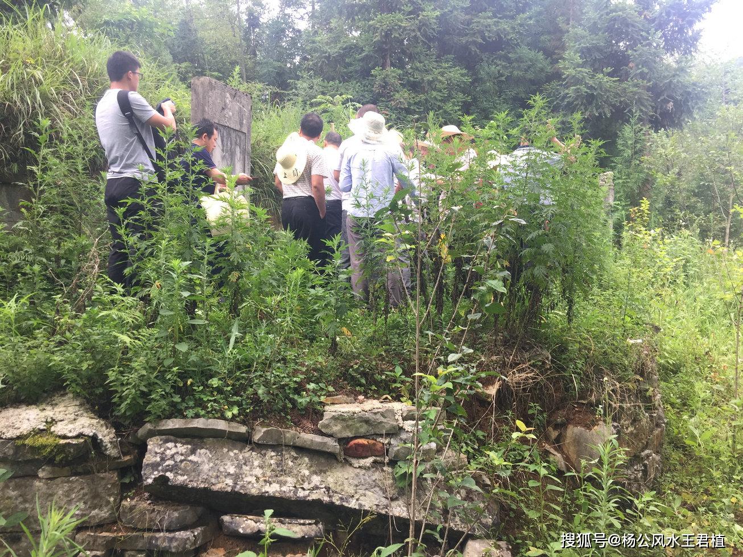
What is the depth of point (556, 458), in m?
3.754
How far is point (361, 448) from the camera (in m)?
3.225
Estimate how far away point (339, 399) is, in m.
3.413
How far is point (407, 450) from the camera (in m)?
3.209
